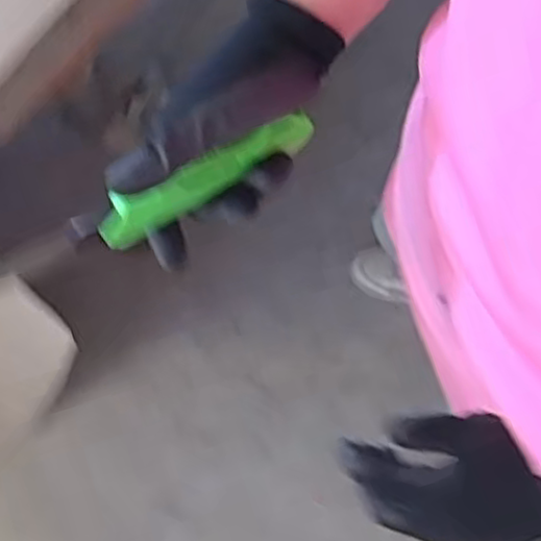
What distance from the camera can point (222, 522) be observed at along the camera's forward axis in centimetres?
127.6

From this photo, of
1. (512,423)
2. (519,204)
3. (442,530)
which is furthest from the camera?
(442,530)

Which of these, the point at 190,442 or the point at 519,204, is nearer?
the point at 519,204

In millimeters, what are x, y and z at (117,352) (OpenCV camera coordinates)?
(-268, 144, 1306)

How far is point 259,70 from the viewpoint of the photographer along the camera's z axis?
0.39 metres

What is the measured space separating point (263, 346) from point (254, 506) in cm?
27.9

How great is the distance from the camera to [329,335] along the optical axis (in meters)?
1.35

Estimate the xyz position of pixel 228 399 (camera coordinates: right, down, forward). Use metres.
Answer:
(-0.074, 0.229, 1.315)

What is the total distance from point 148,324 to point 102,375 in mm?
119

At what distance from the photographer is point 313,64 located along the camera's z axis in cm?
40.9

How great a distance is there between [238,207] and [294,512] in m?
0.97

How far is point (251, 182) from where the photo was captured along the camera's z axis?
0.43m

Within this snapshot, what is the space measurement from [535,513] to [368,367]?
36.06 inches

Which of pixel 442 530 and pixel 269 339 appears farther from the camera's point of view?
pixel 269 339

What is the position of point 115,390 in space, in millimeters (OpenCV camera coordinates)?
(-270, 208, 1294)

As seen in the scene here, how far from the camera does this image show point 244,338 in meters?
1.35

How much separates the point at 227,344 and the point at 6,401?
393mm

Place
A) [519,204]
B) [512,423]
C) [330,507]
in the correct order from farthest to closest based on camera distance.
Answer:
[330,507] > [512,423] > [519,204]

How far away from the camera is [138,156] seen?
15.11 inches

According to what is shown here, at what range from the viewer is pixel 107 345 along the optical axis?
130.1cm

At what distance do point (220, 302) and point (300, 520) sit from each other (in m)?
0.41

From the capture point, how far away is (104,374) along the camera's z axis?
129.4 centimetres
